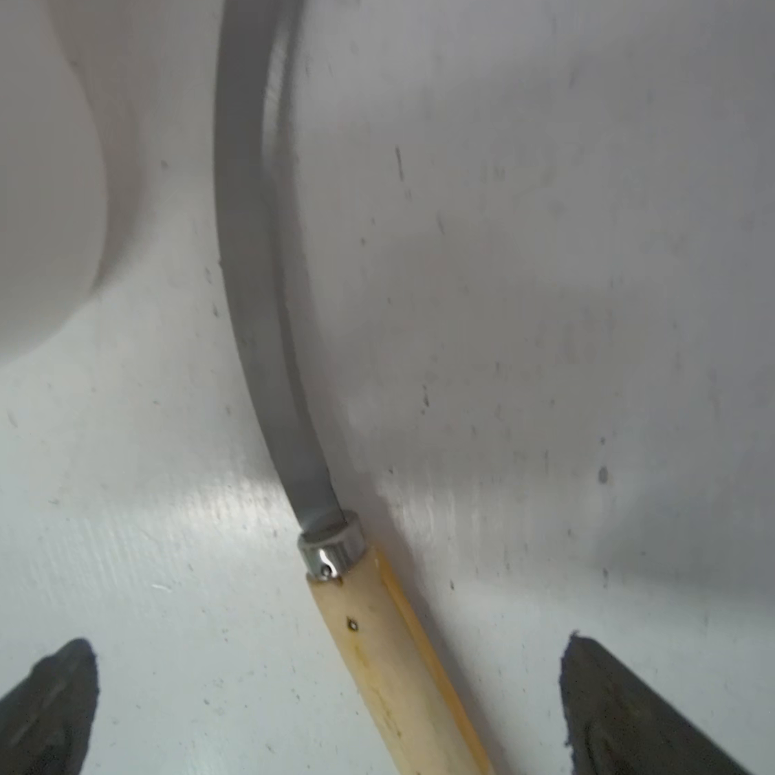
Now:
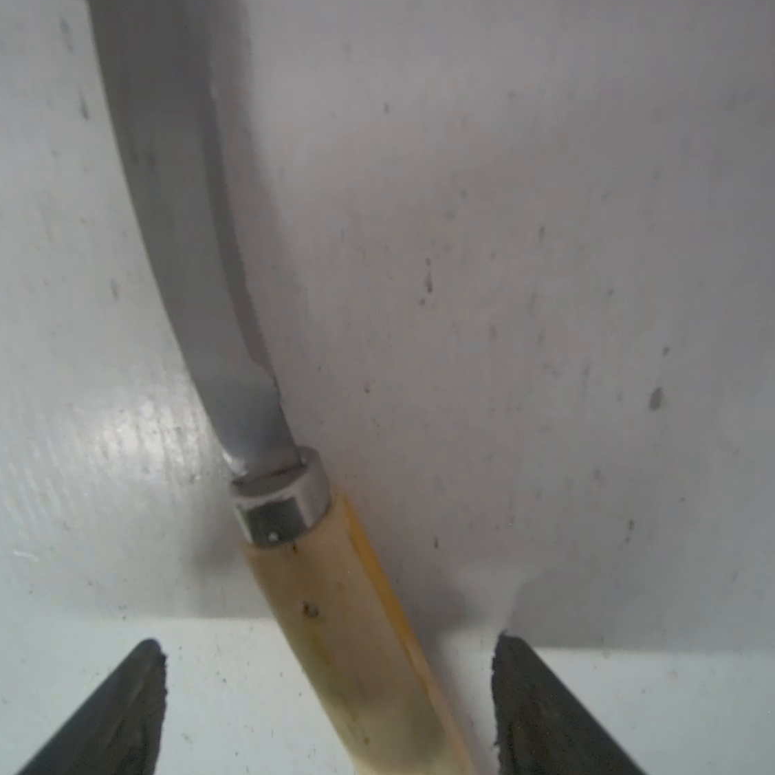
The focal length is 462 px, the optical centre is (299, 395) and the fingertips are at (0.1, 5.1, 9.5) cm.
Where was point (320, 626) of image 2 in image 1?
[360, 636]
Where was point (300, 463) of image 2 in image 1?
[344, 521]
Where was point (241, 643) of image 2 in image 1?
[310, 665]
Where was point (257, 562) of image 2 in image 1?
[315, 590]
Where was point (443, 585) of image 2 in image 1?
[460, 617]
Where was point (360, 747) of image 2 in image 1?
[394, 739]
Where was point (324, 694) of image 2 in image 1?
[364, 692]
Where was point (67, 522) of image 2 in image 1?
[191, 564]
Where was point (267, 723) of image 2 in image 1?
[331, 738]
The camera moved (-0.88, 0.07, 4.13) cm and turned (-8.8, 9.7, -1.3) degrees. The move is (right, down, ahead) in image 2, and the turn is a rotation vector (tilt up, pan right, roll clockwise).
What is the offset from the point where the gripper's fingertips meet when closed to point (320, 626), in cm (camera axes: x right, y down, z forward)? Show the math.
Same point in image 1: (360, 636)
Lens distortion: small
Corrected for the turn = (360, 636) rotated by (8.8, -9.7, 1.3) degrees = (276, 551)
Parallax in y = 551 − 626 = -75 px
Pixels from centre = 551 − 395 = 156 px
Depth = (focal length × move down − pixels from centre × move ahead) / parallax = (462 × 0.07 − 156 × 4.13) / (-75) = (32.34 − 644.28) / (-75) = -611.94 / (-75) = 8.2 cm
Right of the camera ≈ 0.4 cm
Down from the camera ≈ 3.8 cm
From the fingertips = (right, down, depth) − fingertips = (0.4, 3.8, 8.2) − (0.1, 5.1, 9.5) = (0.3, -1.3, -1.3) cm
Between the fingers? maybe
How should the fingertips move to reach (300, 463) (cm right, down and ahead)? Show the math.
Same point in image 1: (344, 521)
Lens distortion: small
Corrected for the turn = (344, 521) rotated by (8.8, -9.7, 1.3) degrees = (263, 447)
Parallax in x = 263 − 300 = -37 px
Pixels from centre = 263 − 299 = -36 px
Depth = (focal length × move right − pixels from centre × move ahead) / parallax = (462 × (-0.88) − (-36) × 4.13) / (-37) = (-406.56 − (-148.68)) / (-37) = -257.88 / (-37) = 7.0 cm
Right of the camera = (x − centre x) × depth / focal length = (300 − 299) × 7.0 / 462 = 0.0 cm
Down from the camera = (y − centre y) × depth / focal length = (463 − 395) × 7.0 / 462 = 1.0 cm
From the fingertips = (right, down, depth) − fingertips = (0.0, 1.0, 7.0) − (0.1, 5.1, 9.5) = (-0.1, -4.1, -2.5) cm
Between the fingers? no
